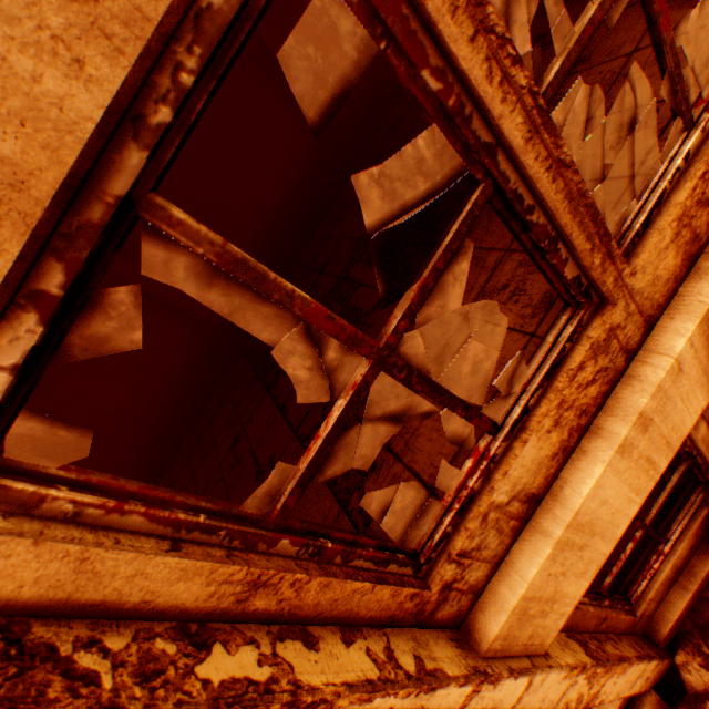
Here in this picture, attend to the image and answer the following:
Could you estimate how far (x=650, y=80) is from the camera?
232 cm

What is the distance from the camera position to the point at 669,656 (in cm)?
328

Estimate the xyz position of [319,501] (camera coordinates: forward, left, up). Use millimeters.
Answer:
(2832, 279, -1173)

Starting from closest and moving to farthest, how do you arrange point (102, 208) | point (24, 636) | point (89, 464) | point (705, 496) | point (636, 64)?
point (102, 208)
point (24, 636)
point (636, 64)
point (705, 496)
point (89, 464)

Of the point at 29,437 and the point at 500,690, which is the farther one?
the point at 29,437

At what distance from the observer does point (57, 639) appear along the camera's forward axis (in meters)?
0.74

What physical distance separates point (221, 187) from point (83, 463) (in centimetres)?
655

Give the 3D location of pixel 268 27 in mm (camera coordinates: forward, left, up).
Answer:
(6371, 1543, 5883)

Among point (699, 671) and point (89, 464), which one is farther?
point (89, 464)

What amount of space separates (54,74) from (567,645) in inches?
128

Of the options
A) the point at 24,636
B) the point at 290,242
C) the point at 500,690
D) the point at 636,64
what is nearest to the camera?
the point at 24,636

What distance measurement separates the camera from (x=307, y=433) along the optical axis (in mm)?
3387

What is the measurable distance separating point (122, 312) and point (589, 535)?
8100mm

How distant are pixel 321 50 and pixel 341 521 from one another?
349 inches

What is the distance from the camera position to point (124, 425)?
7773mm

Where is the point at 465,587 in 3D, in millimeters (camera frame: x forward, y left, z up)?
(1558, -489, -1025)

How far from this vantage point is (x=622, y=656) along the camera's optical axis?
2.53 m

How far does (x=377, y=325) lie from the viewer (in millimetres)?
3350

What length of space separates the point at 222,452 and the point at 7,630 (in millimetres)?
4123

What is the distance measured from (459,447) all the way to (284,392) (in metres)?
2.45

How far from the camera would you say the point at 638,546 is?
3590mm

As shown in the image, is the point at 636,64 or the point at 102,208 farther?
the point at 636,64

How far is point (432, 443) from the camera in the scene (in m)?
2.29
